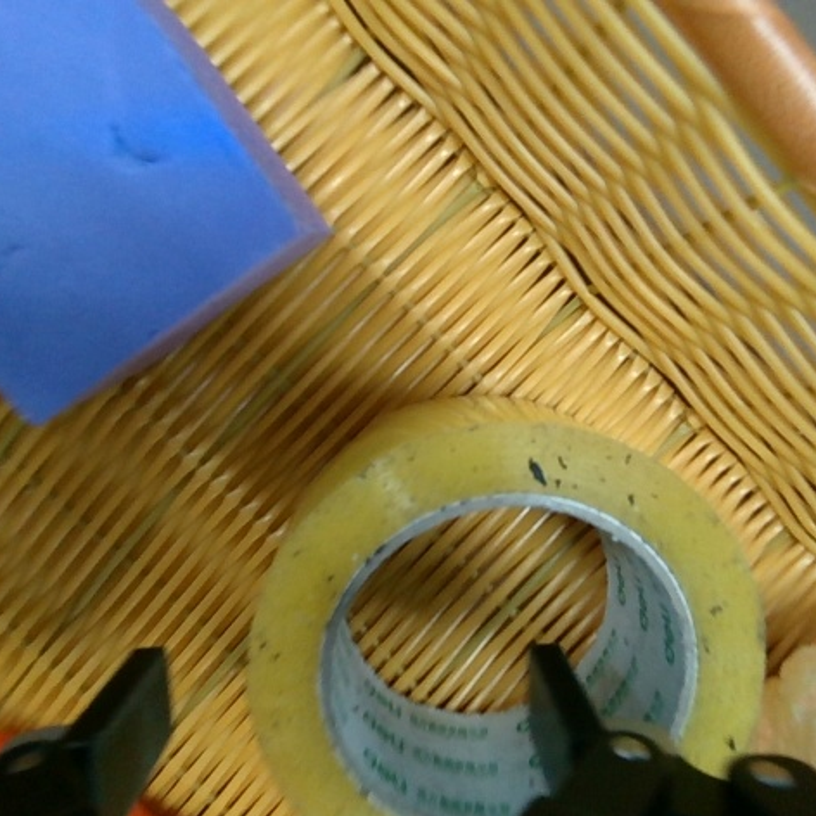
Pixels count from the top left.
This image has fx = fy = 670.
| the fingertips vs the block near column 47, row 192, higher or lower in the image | lower |
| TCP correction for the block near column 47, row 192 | left 4.7 centimeters, then up 10.3 centimeters |
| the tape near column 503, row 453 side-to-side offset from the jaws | right 3.2 centimeters |
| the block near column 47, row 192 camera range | 11.0 centimeters |
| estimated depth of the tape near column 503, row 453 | 13.3 centimeters |
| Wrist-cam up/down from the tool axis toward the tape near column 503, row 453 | up |
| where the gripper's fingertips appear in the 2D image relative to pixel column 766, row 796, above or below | above |
